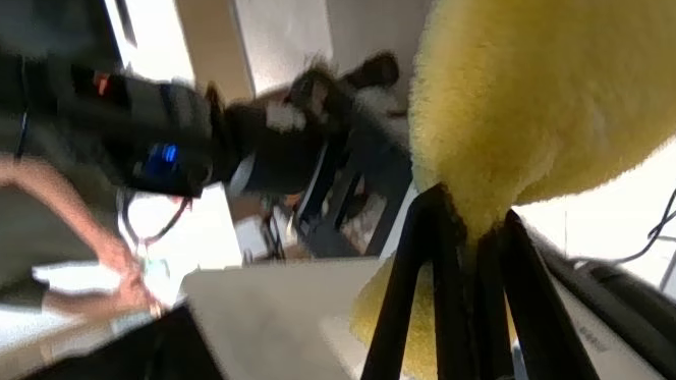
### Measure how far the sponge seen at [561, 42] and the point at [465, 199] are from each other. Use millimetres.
approx. 31 millimetres

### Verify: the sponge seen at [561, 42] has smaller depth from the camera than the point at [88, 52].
yes

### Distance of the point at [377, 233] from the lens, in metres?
approx. 0.56 metres

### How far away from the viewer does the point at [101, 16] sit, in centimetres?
approx. 136 centimetres

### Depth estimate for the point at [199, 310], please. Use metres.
approx. 0.27 metres

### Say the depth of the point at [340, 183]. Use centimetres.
approx. 60 centimetres

